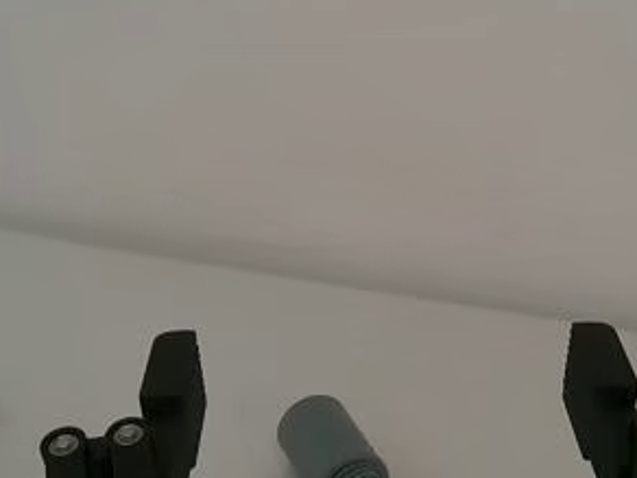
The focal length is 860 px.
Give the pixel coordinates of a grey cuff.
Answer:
[321,444]

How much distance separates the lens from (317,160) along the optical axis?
1.395 ft

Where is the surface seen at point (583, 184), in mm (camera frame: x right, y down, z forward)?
(122, -25, 392)

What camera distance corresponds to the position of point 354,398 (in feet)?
1.187

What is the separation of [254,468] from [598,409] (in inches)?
7.69

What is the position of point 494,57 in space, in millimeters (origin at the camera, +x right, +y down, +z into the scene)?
(77, -79, 373)

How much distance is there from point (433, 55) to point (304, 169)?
8.9cm

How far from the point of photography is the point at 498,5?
36.1 centimetres

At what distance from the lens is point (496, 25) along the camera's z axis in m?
0.365

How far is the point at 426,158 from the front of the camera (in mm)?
408

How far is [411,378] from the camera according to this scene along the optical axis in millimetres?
374

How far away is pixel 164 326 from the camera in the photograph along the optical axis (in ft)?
1.315

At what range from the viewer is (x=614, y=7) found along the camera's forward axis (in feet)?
1.140

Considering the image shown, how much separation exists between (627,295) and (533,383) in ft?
0.259

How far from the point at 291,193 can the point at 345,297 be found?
0.200ft
